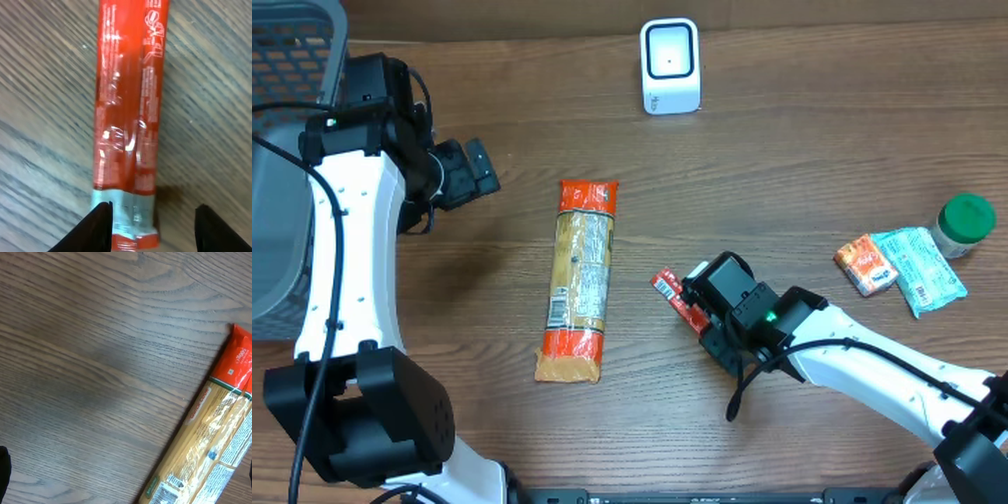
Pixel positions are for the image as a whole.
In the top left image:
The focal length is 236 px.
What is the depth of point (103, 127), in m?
0.106
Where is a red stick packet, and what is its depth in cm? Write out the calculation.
Position in the image: (129, 109)
Edges: (94, 123), (158, 126)
Size in pixels = √((158 − 94)² + (126 − 123)²) = 64 px
Physical size ≈ 2.9 cm
Distance = focal length × physical size / size in pixels = 236 × 2.9 / 64 = 10.7 cm
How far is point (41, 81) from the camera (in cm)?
10.8
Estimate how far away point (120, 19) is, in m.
0.101
